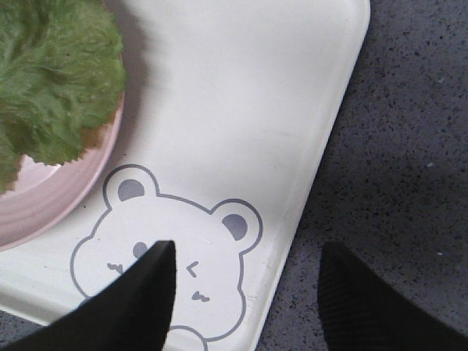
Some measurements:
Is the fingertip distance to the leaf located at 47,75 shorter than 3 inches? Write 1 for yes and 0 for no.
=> 0
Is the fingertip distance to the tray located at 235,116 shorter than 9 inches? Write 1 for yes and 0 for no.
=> 1
